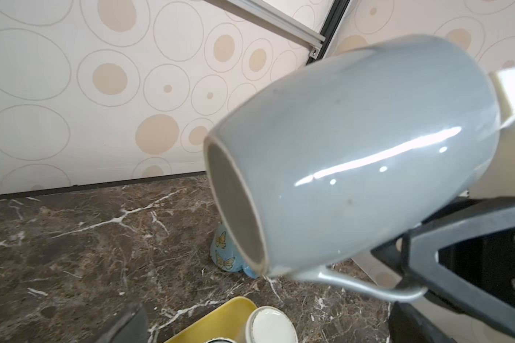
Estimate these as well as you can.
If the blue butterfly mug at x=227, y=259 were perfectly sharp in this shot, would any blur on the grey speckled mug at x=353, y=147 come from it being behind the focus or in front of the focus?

In front of the focus.

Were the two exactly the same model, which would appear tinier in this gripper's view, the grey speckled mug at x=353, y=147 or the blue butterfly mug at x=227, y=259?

The blue butterfly mug.

